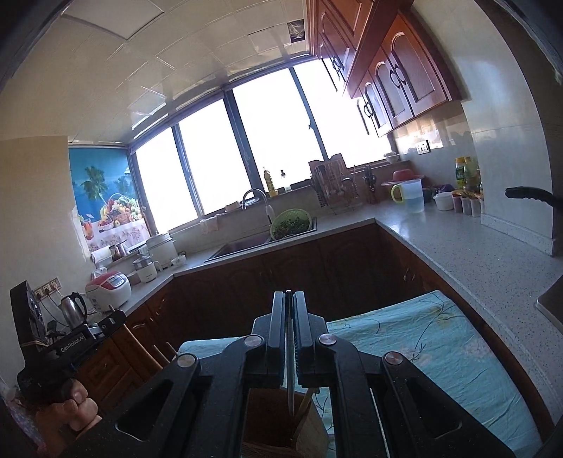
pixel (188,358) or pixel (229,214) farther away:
pixel (229,214)
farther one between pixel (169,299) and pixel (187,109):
pixel (187,109)
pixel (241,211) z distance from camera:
5.8 ft
